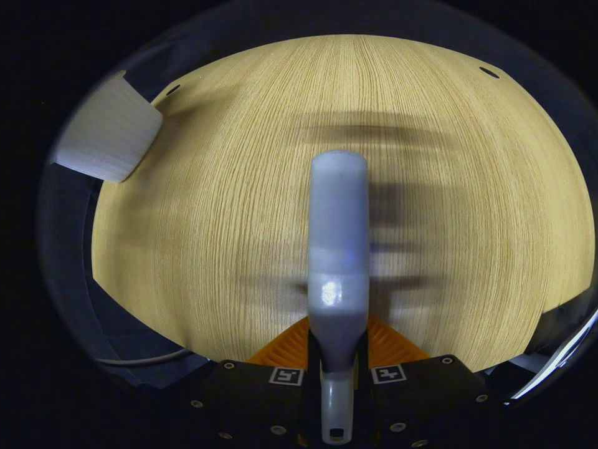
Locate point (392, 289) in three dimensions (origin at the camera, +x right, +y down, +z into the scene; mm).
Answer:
(69, 55, 130)

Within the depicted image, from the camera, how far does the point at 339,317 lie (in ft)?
0.312

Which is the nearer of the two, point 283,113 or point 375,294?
point 375,294

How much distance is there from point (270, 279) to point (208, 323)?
0.318 feet

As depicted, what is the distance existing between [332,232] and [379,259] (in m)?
0.062

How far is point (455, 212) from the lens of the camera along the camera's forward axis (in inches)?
4.90

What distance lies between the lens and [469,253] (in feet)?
0.379

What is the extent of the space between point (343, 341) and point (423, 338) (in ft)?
0.266

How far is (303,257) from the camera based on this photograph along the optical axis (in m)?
0.153

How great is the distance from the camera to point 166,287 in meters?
0.191

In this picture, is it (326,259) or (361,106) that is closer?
(326,259)

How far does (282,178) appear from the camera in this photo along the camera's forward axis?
0.169 m

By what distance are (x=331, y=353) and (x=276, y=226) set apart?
0.115 meters

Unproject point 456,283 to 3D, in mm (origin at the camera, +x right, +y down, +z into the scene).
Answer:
(123, 54, 115)

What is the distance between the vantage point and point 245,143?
0.189 metres

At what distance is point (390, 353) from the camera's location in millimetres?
72

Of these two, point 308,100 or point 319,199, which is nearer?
point 319,199

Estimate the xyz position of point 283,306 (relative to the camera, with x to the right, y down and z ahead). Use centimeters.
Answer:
(-1.5, 7.5, 15.0)

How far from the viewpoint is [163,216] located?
20.6cm

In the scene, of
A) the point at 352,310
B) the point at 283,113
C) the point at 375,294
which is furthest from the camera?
the point at 283,113

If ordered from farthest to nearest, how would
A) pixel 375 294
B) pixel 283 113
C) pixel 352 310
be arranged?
pixel 283 113 > pixel 375 294 > pixel 352 310

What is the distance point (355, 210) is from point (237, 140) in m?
0.167

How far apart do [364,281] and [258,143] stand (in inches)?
6.73
